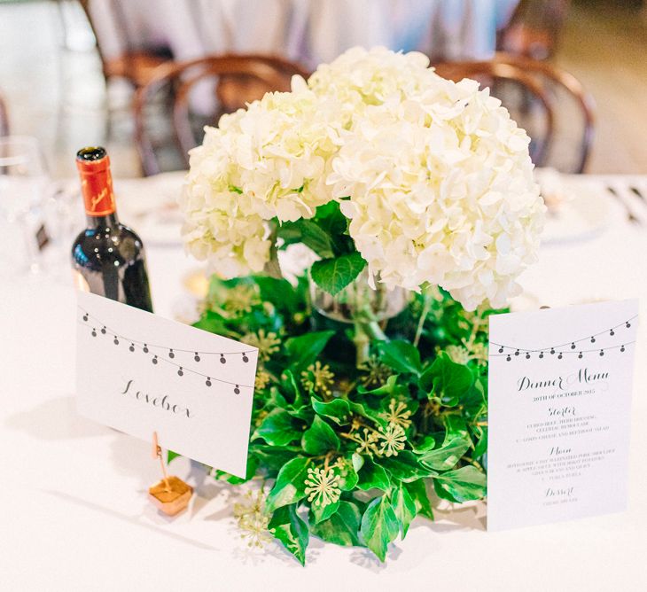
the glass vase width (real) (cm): 8
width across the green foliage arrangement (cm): 29
